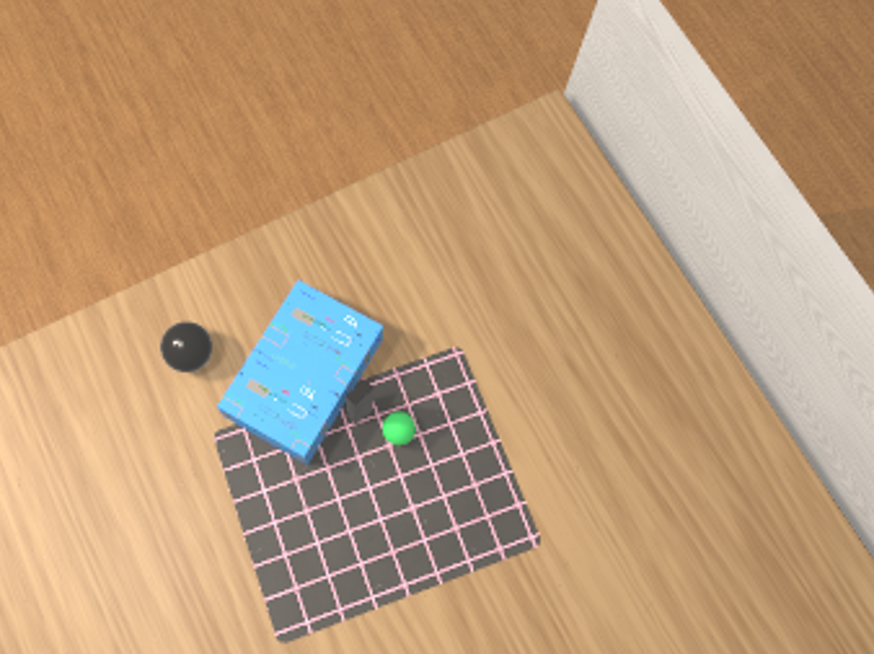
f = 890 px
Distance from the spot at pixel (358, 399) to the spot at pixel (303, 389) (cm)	9 cm
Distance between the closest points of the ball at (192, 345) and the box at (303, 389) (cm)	5 cm
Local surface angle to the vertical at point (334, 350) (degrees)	90 degrees
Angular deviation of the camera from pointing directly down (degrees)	19 degrees
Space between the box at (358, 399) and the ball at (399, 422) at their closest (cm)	2 cm
